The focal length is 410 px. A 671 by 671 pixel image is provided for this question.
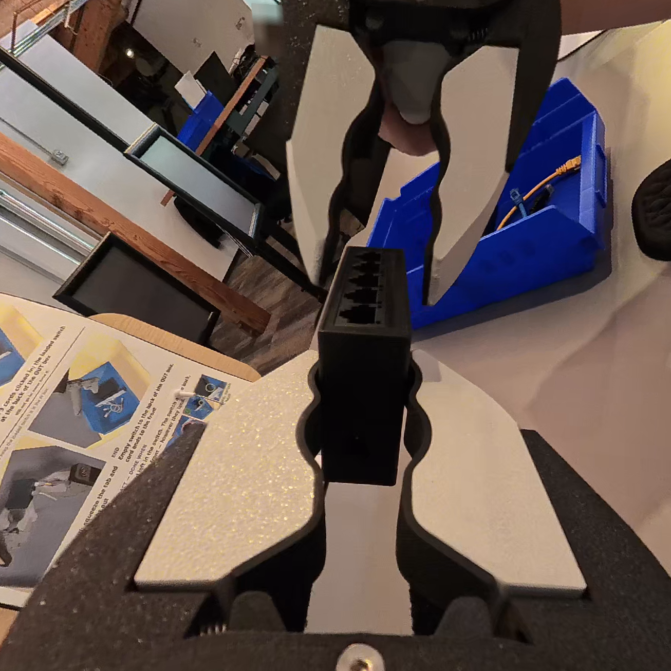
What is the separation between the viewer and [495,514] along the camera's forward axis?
0.226ft

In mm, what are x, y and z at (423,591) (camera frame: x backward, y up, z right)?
(-69, -47, 16)

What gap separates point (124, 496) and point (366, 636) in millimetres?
51

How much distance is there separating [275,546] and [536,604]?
0.041m

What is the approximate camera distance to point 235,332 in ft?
13.189

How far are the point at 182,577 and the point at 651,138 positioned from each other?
598 millimetres

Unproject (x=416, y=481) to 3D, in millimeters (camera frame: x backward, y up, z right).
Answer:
(-76, -29, 16)

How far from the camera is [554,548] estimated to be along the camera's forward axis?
0.203ft

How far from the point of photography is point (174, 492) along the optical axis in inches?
3.00

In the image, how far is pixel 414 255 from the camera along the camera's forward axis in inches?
26.53

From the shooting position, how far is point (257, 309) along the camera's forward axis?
342.6 centimetres

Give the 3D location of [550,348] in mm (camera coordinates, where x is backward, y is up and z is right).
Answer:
(-398, -17, 215)

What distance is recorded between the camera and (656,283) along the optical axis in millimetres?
352

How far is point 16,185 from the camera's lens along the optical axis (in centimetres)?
276.0

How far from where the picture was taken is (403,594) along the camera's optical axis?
359 millimetres

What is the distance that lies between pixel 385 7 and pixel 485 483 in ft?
0.548
